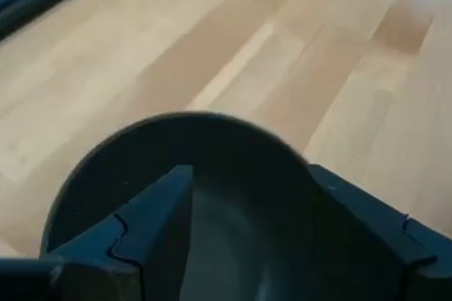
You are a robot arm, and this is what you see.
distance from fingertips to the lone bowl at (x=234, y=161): 14.0 cm.
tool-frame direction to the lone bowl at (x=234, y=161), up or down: Down.
